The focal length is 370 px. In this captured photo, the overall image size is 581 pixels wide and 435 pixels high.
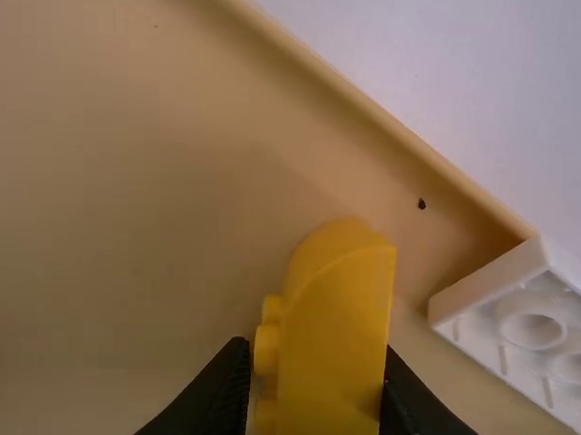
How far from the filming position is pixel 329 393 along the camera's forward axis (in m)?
0.07

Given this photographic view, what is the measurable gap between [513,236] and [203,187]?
0.08 m

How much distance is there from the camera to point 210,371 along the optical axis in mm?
72

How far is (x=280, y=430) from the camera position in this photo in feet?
0.25

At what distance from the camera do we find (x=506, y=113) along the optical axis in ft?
0.30

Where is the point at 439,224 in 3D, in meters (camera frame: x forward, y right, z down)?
(0.095, 0.039, 0.002)

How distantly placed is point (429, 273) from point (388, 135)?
0.04 m

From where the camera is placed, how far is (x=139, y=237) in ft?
0.32

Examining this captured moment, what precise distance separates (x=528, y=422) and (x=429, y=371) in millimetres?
35

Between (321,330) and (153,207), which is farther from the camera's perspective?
(153,207)

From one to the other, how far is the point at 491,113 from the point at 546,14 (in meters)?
0.03

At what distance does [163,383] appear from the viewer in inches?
4.08

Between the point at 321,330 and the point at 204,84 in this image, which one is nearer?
the point at 321,330

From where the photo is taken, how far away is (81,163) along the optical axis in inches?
3.66

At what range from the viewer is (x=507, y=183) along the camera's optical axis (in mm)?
95

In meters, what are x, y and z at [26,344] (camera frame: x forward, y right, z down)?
(0.102, -0.072, 0.034)

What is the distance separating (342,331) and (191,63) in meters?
0.07

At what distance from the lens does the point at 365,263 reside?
67 mm

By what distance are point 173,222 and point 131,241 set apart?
0.01m

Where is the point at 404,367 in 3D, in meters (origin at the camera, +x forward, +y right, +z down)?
(0.071, 0.022, 0.029)
